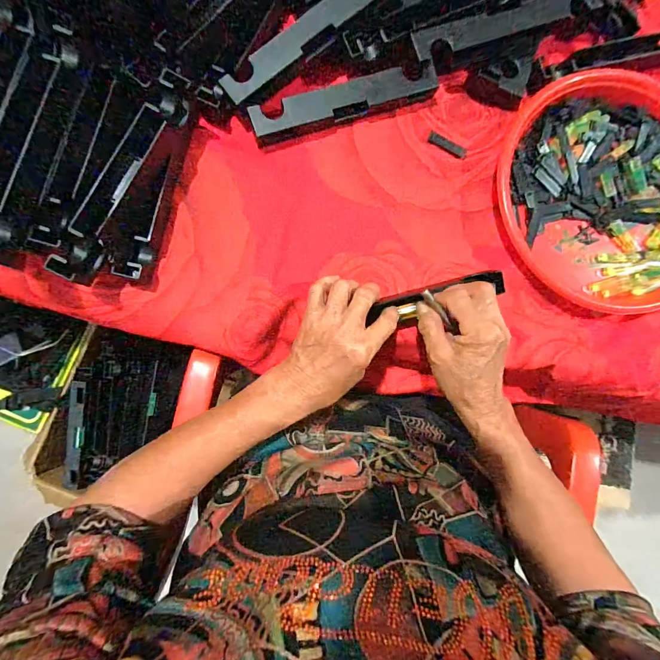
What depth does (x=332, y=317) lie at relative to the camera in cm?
31.2

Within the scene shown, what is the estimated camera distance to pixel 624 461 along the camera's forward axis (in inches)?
27.76

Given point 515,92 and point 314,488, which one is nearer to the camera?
point 314,488

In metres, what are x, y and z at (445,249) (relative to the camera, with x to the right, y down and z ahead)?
(0.124, -0.086, 0.386)

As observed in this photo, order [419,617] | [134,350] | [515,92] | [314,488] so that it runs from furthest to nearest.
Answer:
1. [134,350]
2. [515,92]
3. [314,488]
4. [419,617]

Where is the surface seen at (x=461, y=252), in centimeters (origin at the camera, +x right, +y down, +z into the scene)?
(14.0, -8.3, 38.7)

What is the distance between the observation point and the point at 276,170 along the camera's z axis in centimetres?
37.2

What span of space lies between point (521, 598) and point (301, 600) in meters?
0.134

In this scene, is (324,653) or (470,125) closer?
(324,653)

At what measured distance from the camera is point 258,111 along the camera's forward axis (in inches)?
13.67

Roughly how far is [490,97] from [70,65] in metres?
0.394

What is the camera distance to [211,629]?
0.185 meters

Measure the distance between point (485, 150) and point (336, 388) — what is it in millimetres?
306

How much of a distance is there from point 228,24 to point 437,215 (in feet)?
0.880

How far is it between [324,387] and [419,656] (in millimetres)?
179

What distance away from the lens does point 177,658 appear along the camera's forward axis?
0.563 feet

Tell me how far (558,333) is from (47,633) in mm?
470

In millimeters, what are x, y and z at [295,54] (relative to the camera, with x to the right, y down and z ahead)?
(-32, -256, 336)

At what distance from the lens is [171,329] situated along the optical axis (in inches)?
13.69

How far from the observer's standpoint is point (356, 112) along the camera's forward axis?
1.185 feet

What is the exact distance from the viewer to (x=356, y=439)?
34.0 cm

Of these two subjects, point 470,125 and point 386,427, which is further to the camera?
point 470,125

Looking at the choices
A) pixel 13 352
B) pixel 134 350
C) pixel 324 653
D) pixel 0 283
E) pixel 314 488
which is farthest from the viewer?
pixel 13 352
